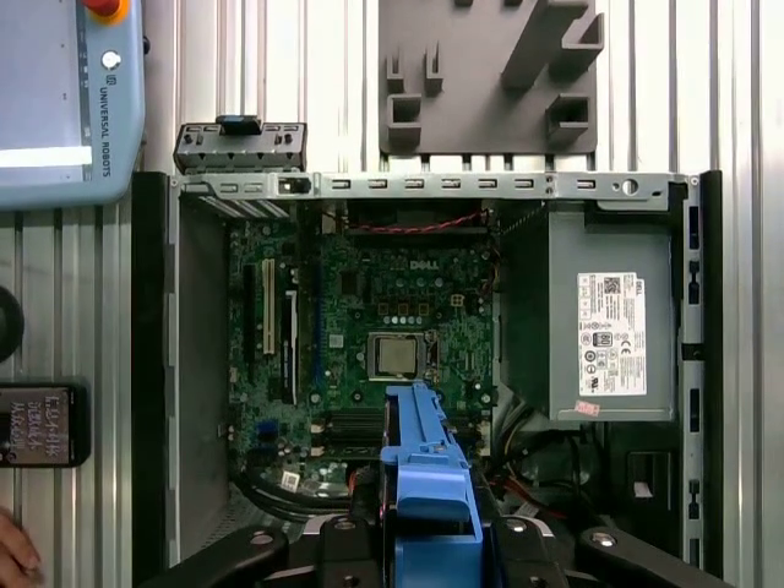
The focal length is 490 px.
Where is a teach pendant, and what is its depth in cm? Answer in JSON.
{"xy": [69, 98], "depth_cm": 43.0}
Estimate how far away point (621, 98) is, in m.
0.46
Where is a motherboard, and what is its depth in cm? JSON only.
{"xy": [366, 320], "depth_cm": 44.4}
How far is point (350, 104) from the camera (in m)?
0.47
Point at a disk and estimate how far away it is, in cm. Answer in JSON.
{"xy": [424, 472], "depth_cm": 12.5}
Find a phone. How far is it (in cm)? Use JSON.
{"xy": [37, 424], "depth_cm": 45.2}
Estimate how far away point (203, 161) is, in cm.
33.4
